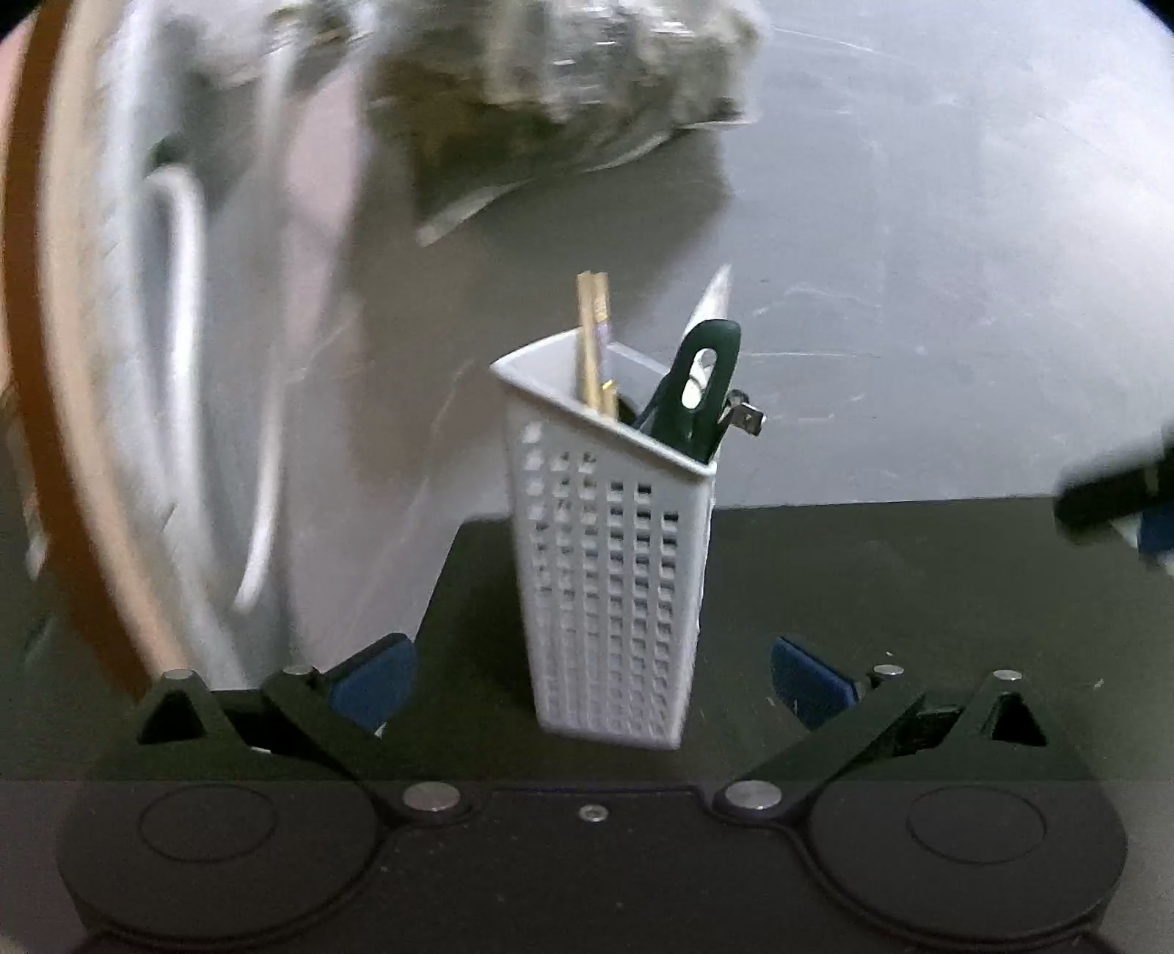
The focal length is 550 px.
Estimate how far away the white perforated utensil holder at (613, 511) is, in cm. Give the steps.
True span ≈ 7.6 cm
Edge pixels: (516, 552), (709, 528)
Span in pixels = √((709 − 516)² + (552 − 528)²) = 194 px
Distance = focal length × true span / span in pixels = 550 × 7.6 / 194 = 21.5 cm
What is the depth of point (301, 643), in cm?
56.3
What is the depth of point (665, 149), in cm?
36.6
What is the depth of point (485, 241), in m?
0.397
